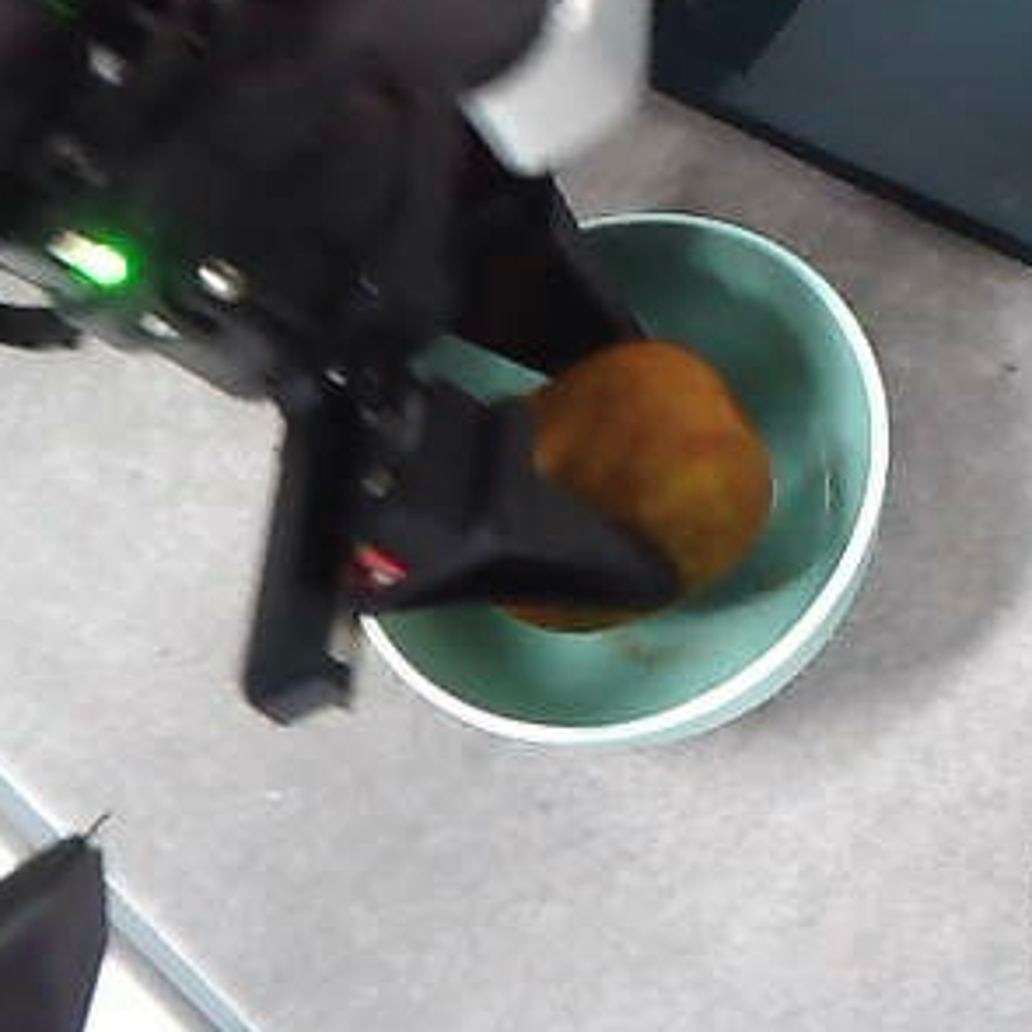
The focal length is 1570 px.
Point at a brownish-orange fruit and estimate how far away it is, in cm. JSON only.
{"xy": [652, 439], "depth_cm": 30.8}
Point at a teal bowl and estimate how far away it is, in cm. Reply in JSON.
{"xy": [711, 288], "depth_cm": 34.4}
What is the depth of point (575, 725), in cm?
31.2
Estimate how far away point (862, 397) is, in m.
0.317
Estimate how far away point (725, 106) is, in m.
0.416
